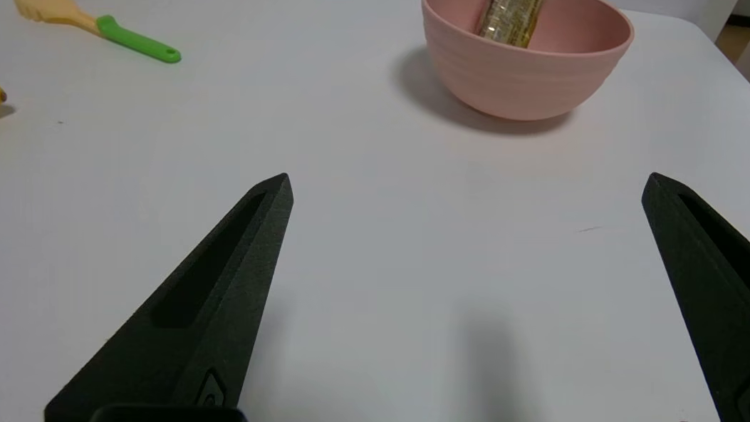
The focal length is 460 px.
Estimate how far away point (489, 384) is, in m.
0.20
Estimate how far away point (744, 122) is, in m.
0.39
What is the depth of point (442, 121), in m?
0.34
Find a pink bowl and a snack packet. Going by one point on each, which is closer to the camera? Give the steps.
Pink bowl: at (525, 70), depth ≈ 28.4 cm
Snack packet: at (514, 5), depth ≈ 33.9 cm
Depths: 28.4 < 33.9
Closer to the camera: pink bowl
